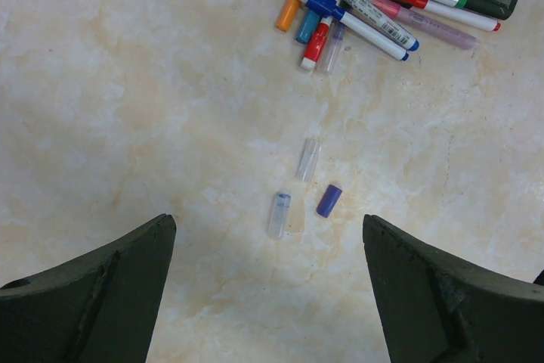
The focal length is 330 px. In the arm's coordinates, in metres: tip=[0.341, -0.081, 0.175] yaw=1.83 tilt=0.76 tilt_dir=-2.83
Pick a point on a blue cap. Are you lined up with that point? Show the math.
Blue cap: pixel (332, 194)
Going straight down, the gripper lands at: (275, 182)
Error right in the picture ≈ 0.053 m
Error up in the picture ≈ -0.011 m
Picture right, in the arm's axes = (cos(yaw), sin(yaw)) = (cos(1.83), sin(1.83)) = (-0.256, 0.967)
Picture up, in the arm's axes = (-sin(yaw), cos(yaw)) = (-0.967, -0.256)
Move = error right × picture right + error up × picture up = 0.053 × (-0.256, 0.967) + (-0.011) × (-0.967, -0.256) = (-0.003, 0.054) m
Goal = tip + move = (0.341, -0.081) + (-0.003, 0.054) = (0.338, -0.027) m
Distance to move = √((-0.003)² + 0.054²) = 0.054 m
Lined up (within 0.02 m)? 0.054 ≥ 0.02, so no
